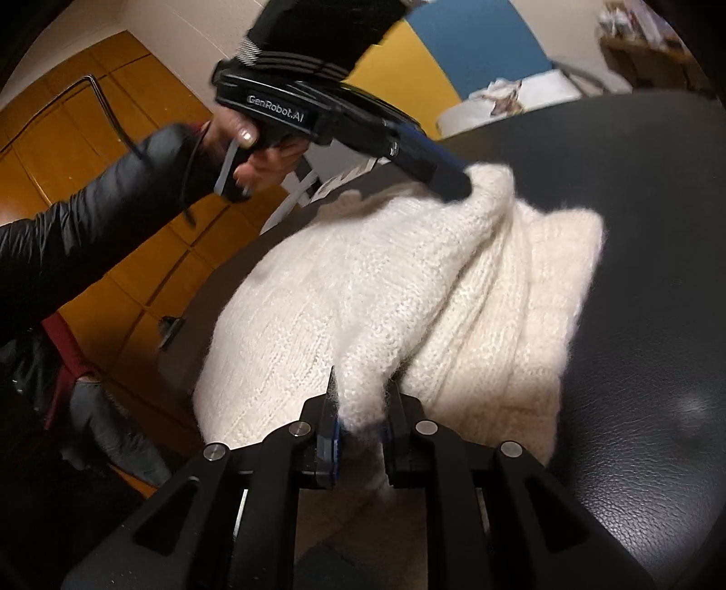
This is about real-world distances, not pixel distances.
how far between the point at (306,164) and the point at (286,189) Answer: roughly 612mm
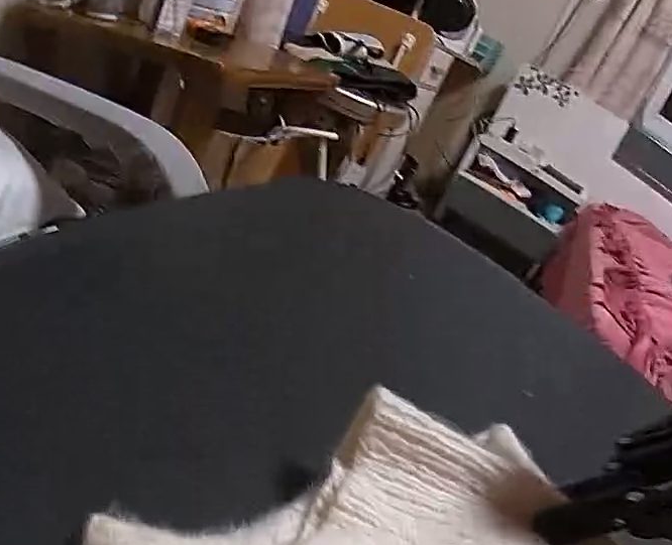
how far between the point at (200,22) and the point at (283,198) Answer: roughly 816mm
